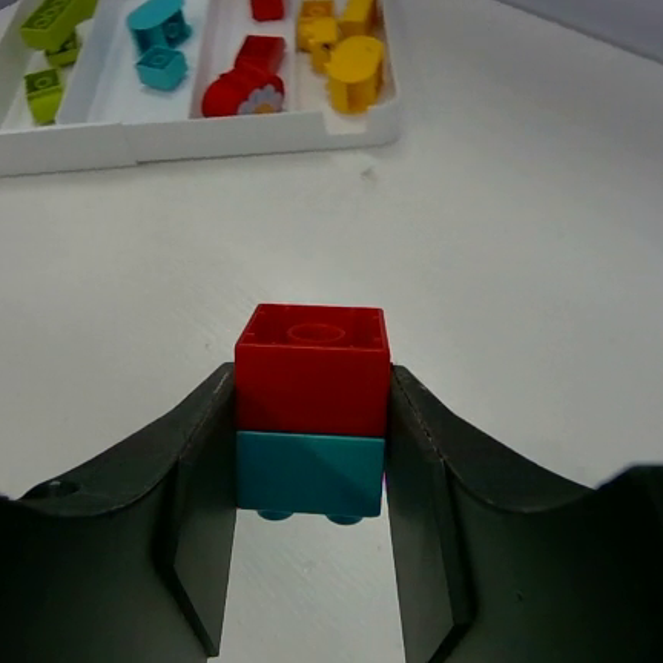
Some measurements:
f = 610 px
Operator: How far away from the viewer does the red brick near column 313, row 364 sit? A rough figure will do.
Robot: 0.12 metres
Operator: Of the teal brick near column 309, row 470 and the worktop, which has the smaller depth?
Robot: The teal brick
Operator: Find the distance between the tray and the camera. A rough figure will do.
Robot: 0.46 metres
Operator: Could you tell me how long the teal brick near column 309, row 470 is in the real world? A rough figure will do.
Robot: 0.03 metres
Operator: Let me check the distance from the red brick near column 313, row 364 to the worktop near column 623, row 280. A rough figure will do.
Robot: 0.32 metres
